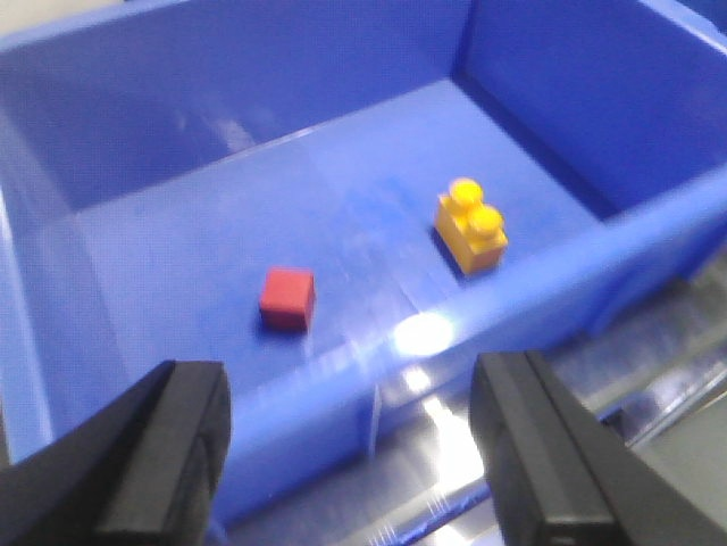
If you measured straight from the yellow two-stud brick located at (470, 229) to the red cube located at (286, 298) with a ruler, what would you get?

~15.1 centimetres.

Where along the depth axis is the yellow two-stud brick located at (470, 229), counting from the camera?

~43.4 centimetres.

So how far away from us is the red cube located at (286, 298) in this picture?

~40.7 centimetres.

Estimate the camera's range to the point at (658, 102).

~42.6 centimetres.

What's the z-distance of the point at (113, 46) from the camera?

~42.7 centimetres.

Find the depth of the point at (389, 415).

~33.7 centimetres.

